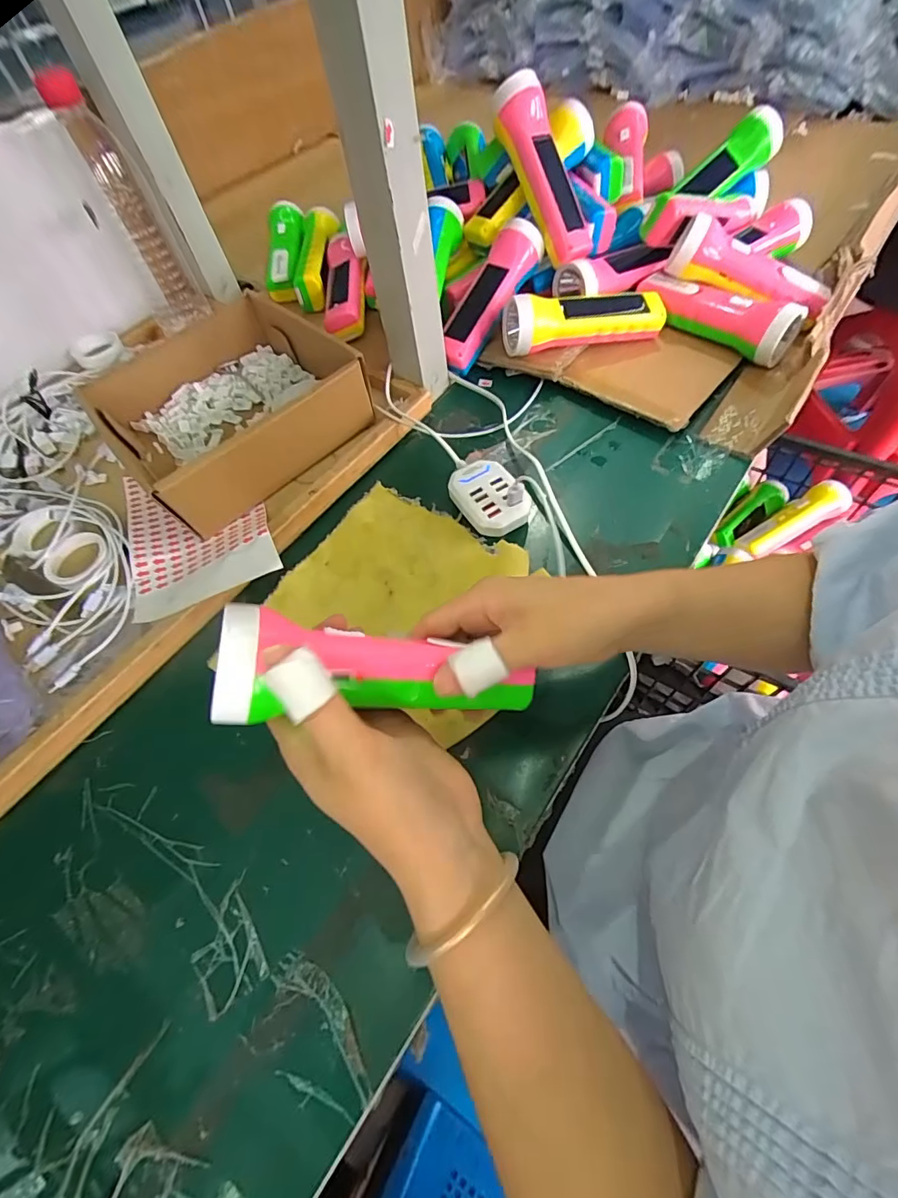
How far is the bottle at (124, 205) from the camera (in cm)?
50.3
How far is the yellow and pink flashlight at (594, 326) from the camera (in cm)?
49.1
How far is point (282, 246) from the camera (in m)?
0.61
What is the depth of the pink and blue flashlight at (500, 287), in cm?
50.6
